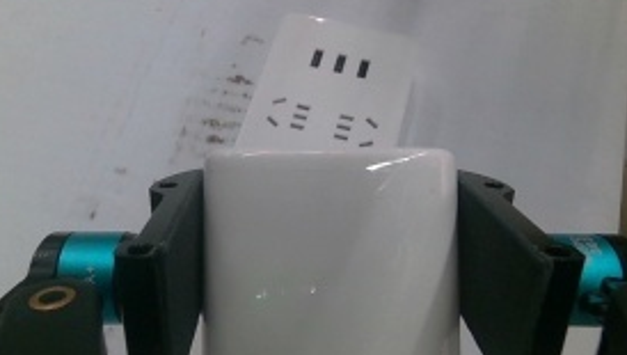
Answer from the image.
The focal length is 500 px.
I'm trying to tell which is farther from the camera, point (568, 255) or point (310, 53).
=> point (310, 53)
i need the depth for point (85, 88)
Give it in centimeters.
=> 32.3
How far does the camera sit from point (495, 1) in centimeters?
=> 35.2
Point (564, 308) — depth in centimeters?
=> 7.3
Distance from camera to point (529, 30): does it exceed 70 cm?
=> No
Range to point (298, 129) in centimeters?
=> 27.8
